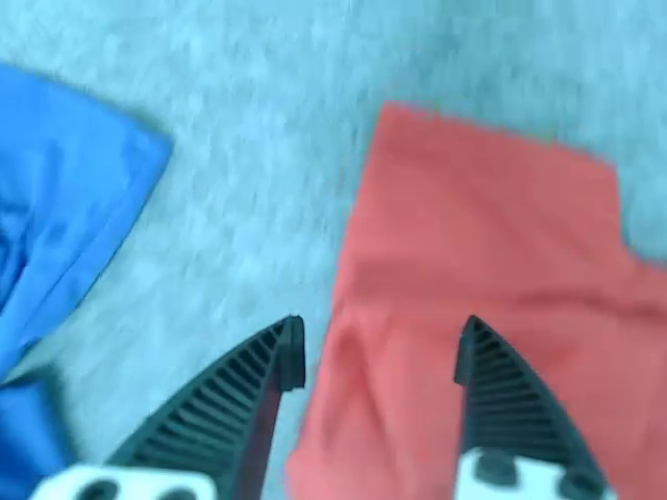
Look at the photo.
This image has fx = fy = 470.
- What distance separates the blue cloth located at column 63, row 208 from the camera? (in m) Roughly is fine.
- 0.22 m.
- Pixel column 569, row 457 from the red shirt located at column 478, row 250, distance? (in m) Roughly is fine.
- 0.14 m.
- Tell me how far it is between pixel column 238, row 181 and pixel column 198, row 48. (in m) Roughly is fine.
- 0.07 m.
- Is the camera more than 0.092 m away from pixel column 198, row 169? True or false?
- True.
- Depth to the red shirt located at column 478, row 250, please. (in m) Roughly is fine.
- 0.21 m.
